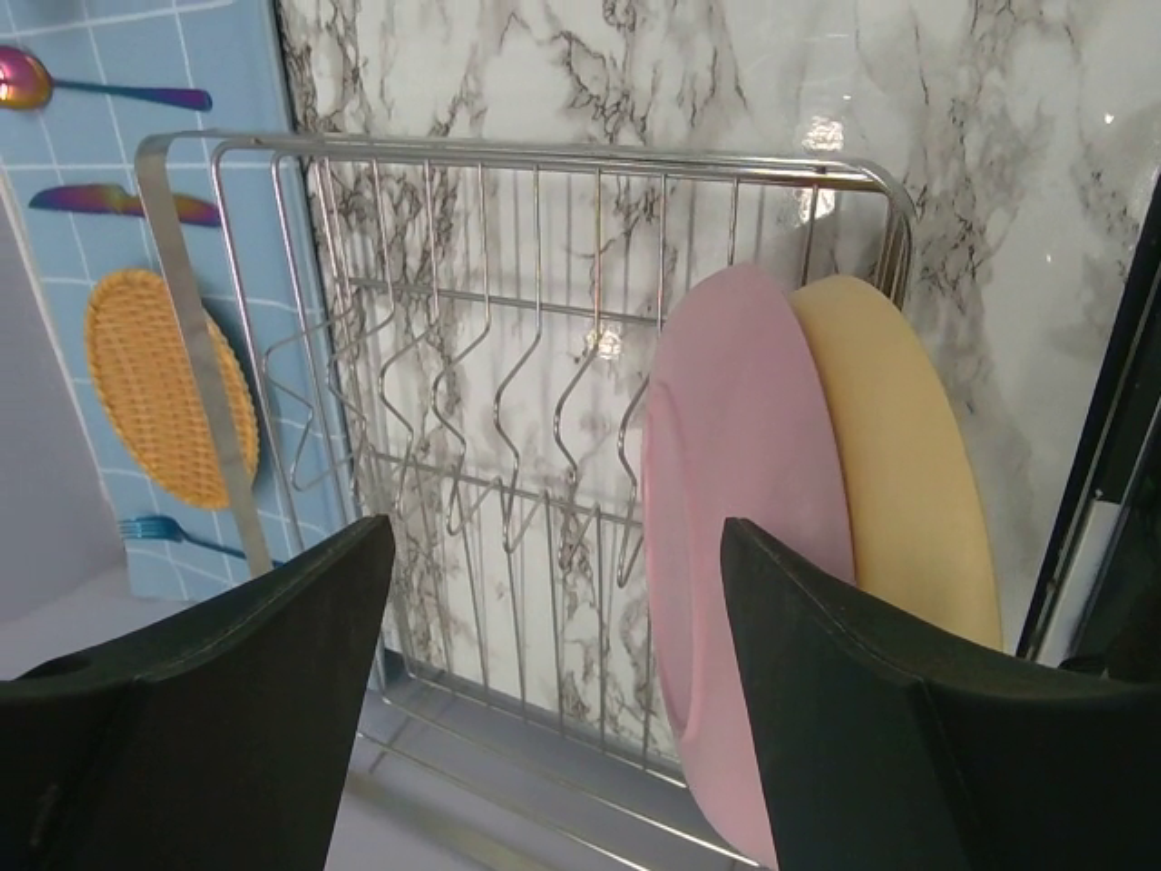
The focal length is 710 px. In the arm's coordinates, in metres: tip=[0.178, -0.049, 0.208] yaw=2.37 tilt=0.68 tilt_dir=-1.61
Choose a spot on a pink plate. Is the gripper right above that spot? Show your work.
Pink plate: pixel (739, 436)
Going straight down, the gripper lands at: (675, 430)
Error right in the image ≈ 0.023 m
Error up in the image ≈ 0.008 m
Image right, in the arm's axes = (cos(yaw), sin(yaw)) = (cos(2.37), sin(2.37)) = (-0.717, 0.697)
Image up, in the arm's axes = (-sin(yaw), cos(yaw)) = (-0.697, -0.717)
Move = error right × image right + error up × image up = 0.023 × (-0.717, 0.697) + 0.008 × (-0.697, -0.717) = (-0.022, 0.010) m
Goal = tip + move = (0.178, -0.049) + (-0.022, 0.010) = (0.156, -0.039) m
Length of the move = √((-0.022)² + 0.010²) = 0.024 m
Lined up (within 0.02 m)? 0.024 ≥ 0.02, so no
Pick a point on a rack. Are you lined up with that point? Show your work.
Rack: pixel (481, 289)
Going straight down, the gripper lands at: (675, 430)
Error right in the image ≈ -0.160 m
Error up in the image ≈ 0.007 m
Image right, in the arm's axes = (cos(yaw), sin(yaw)) = (cos(2.37), sin(2.37)) = (-0.717, 0.697)
Image up, in the arm's axes = (-sin(yaw), cos(yaw)) = (-0.697, -0.717)
Move = error right × image right + error up × image up = -0.160 × (-0.717, 0.697) + 0.007 × (-0.697, -0.717) = (0.110, -0.117) m
Goal = tip + move = (0.178, -0.049) + (0.110, -0.117) = (0.288, -0.166) m
Length of the move = √(0.110² + (-0.117)²) = 0.161 m
Lined up (within 0.02 m)? 0.161 ≥ 0.02, so no
